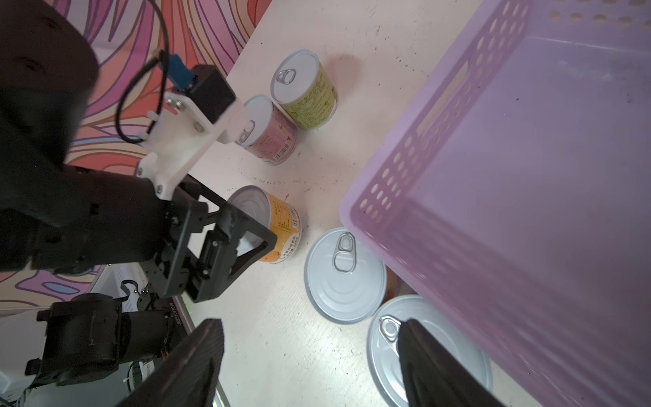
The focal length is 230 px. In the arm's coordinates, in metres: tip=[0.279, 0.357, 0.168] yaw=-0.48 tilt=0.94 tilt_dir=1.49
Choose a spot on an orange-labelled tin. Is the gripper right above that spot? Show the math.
Orange-labelled tin: at (281, 226)
Going straight down, the gripper lands at: (377, 318)
Offset right in the picture ≈ -0.098 m
Offset up in the picture ≈ 0.083 m
Picture right, in the arm's axes = (cos(yaw), sin(yaw)) = (cos(-0.48), sin(-0.48)) = (0.887, -0.462)
Picture up, in the arm's axes = (-sin(yaw), cos(yaw)) = (0.462, 0.887)
Move = offset right * picture right + offset up * picture up = -0.098 * (0.887, -0.462) + 0.083 * (0.462, 0.887) = (-0.049, 0.119) m
New position = tip + move = (0.279, 0.357) + (-0.049, 0.119) = (0.230, 0.476) m
Length of the move = sqrt((-0.049)^2 + 0.119^2) = 0.129 m
Lined up (within 0.02 m)? 0.129 >= 0.02, so no
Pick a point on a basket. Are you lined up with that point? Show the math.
Basket: at (440, 148)
Going straight down, the gripper lands at: (377, 318)
Offset right in the picture ≈ 0.070 m
Offset up in the picture ≈ 0.153 m
Picture right, in the arm's axes = (cos(yaw), sin(yaw)) = (cos(-0.48), sin(-0.48)) = (0.887, -0.462)
Picture up, in the arm's axes = (-sin(yaw), cos(yaw)) = (0.462, 0.887)
Move = offset right * picture right + offset up * picture up = 0.070 * (0.887, -0.462) + 0.153 * (0.462, 0.887) = (0.133, 0.103) m
New position = tip + move = (0.279, 0.357) + (0.133, 0.103) = (0.412, 0.460) m
Length of the move = sqrt(0.133^2 + 0.103^2) = 0.168 m
Lined up (within 0.02 m)? 0.168 >= 0.02, so no
